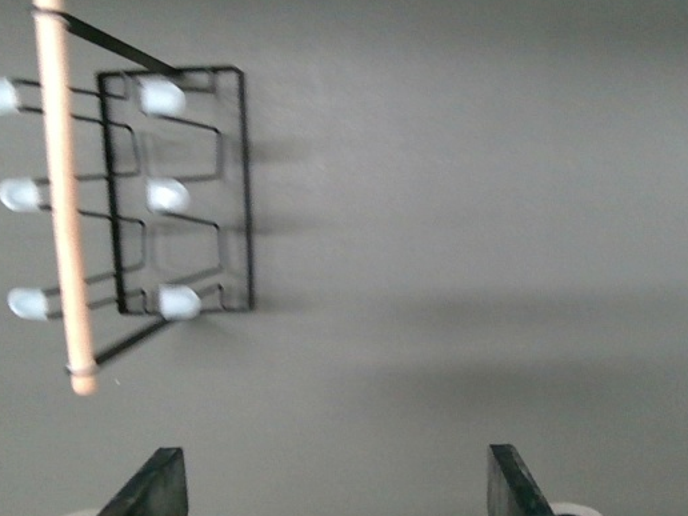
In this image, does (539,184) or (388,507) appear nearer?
(539,184)

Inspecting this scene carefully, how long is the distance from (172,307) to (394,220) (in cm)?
21.3

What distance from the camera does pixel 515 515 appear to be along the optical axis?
0.381 ft

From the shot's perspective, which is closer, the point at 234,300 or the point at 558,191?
the point at 558,191

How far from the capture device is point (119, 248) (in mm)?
512

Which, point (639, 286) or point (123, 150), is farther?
point (123, 150)

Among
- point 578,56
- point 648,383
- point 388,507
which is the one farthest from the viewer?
point 388,507

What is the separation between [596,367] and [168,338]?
422mm

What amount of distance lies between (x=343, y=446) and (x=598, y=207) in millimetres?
338

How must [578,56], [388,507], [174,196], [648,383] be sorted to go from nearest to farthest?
[174,196]
[578,56]
[648,383]
[388,507]

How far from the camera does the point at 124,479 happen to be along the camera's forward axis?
21.47 inches

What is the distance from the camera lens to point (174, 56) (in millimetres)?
485

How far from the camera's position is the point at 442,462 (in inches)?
20.06

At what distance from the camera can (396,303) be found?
494 millimetres

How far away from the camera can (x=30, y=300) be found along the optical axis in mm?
378

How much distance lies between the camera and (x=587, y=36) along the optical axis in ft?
1.47

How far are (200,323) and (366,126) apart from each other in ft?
0.81

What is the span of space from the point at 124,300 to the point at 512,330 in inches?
14.98

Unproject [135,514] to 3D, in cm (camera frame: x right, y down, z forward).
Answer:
(-4.8, 6.0, 11.9)

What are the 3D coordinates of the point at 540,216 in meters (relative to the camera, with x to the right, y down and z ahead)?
(0.182, -0.038, 0.471)

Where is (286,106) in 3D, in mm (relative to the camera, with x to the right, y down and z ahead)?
(-52, -138, 480)

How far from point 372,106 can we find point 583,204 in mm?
213

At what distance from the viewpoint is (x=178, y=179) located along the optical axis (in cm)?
49.8
